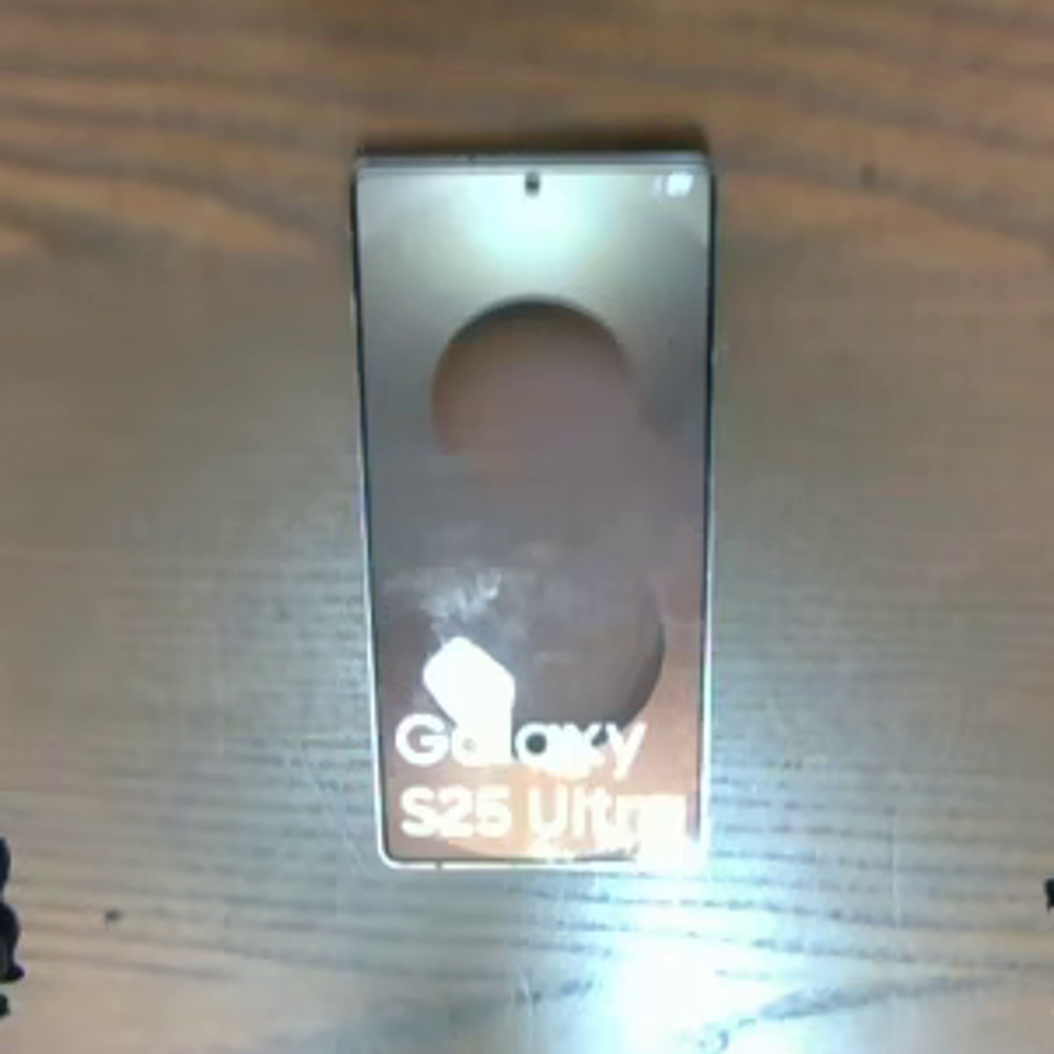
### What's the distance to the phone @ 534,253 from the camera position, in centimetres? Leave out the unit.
24

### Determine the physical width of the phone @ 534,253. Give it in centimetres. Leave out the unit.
8

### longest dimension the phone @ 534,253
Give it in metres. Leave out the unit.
0.16

